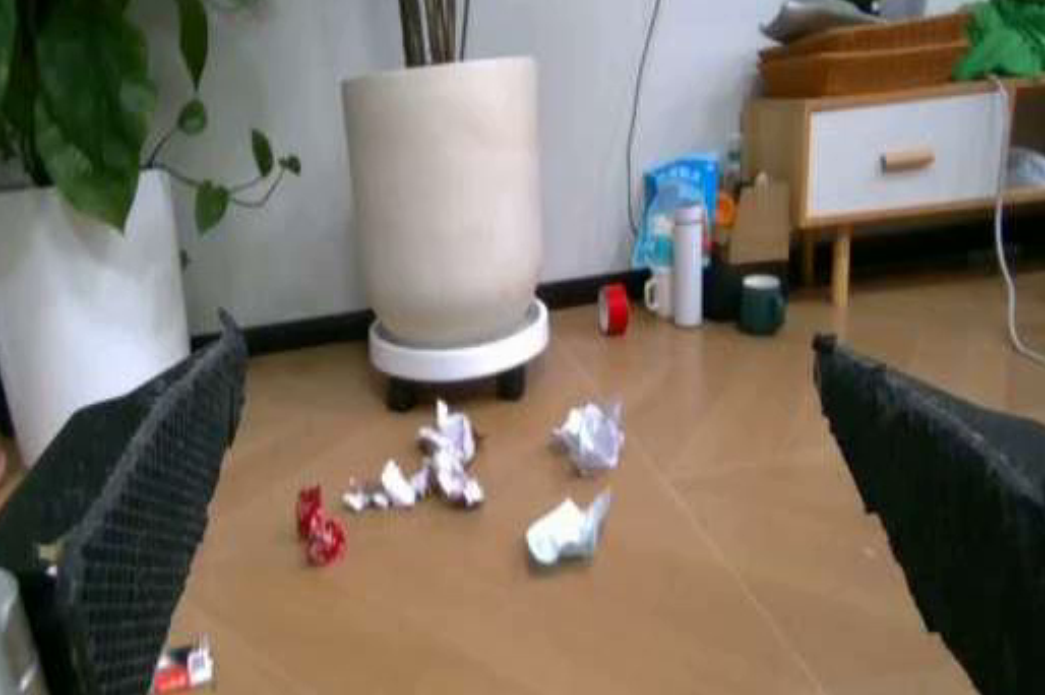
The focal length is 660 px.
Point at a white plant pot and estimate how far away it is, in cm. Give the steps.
Pixel: (446, 190)
Endpoints: (356, 211), (537, 197)
Size in the image = sqrt((537 - 356)**2 + (211 - 197)**2) = 182 px
Actual size ~ 35.4 cm
Depth = focal length * actual size / size in the image = 660 * 35.4 / 182 = 128.4 cm
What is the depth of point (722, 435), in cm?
111.2
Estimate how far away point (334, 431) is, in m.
1.284
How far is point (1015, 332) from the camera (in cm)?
135.3
